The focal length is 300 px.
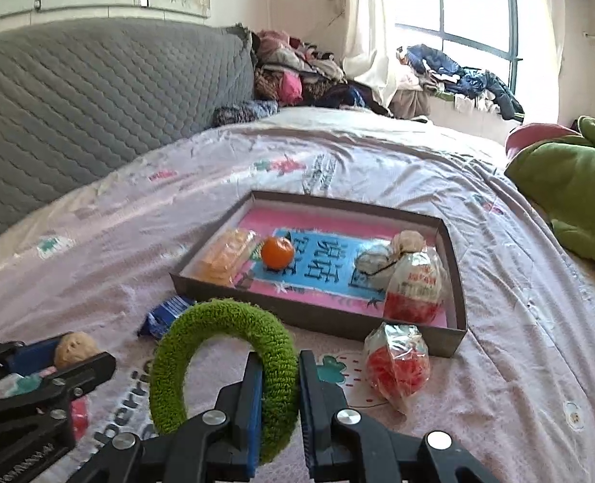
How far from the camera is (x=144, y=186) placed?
0.570 meters

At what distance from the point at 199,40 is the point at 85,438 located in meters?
1.552

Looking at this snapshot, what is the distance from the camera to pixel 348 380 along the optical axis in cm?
21.2

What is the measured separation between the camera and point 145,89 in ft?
2.832

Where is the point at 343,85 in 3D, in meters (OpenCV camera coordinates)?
(0.313, -1.058, 1.768)

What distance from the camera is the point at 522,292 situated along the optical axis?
30.3 centimetres

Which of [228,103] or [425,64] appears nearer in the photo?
[228,103]

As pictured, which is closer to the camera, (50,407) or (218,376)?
(50,407)

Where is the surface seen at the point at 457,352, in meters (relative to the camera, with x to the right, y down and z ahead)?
(0.154, 0.099, 0.237)

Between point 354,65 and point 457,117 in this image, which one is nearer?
point 354,65

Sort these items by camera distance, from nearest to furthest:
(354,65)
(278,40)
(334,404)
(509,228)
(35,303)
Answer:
1. (334,404)
2. (35,303)
3. (509,228)
4. (278,40)
5. (354,65)

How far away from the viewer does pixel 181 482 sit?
0.140 feet

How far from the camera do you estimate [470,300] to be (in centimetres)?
29.8

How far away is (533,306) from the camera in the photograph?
0.916 feet

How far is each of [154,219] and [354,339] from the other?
0.370 meters

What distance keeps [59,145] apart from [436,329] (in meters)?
0.900

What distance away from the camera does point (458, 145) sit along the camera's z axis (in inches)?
41.54

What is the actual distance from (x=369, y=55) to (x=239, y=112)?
1.491 meters

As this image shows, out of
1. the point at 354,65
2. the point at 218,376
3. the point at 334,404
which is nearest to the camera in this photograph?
the point at 334,404

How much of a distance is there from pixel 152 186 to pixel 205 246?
0.310 metres

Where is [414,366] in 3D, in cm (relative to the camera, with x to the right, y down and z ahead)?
(8.0, 8.1, 17.6)

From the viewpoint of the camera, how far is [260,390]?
0.291ft

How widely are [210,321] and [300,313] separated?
148 millimetres
